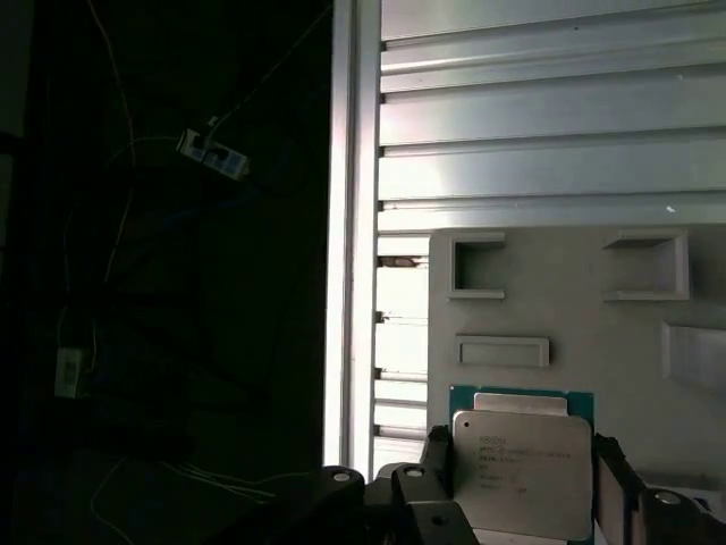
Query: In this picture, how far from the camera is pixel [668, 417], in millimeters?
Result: about 267 mm
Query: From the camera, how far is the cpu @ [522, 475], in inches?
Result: about 5.6 in
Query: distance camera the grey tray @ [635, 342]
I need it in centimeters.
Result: about 27.3 cm
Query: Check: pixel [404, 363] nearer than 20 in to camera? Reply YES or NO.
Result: YES
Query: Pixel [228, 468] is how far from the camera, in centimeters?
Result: about 120.0 cm
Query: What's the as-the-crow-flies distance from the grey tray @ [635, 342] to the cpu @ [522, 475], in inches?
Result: about 6.9 in
